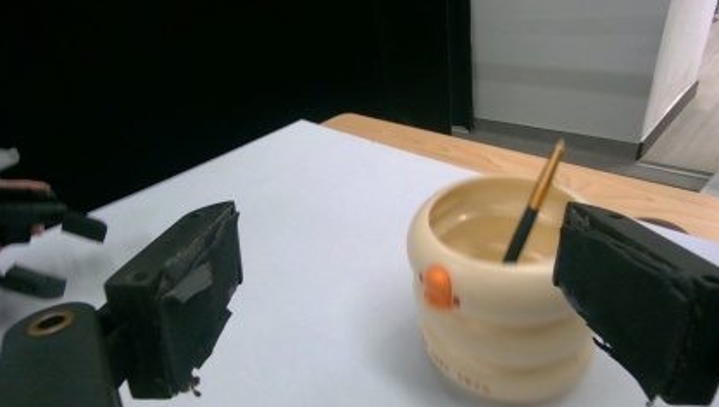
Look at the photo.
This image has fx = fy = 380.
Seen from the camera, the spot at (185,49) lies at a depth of 1.045 metres.
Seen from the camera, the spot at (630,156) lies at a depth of 1.474 metres.
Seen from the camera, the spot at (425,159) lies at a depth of 0.472 metres.
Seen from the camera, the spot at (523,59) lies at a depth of 1.586 metres.
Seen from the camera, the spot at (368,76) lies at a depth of 1.492 metres.
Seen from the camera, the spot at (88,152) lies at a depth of 0.975 metres.
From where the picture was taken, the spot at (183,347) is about 0.069 metres away.
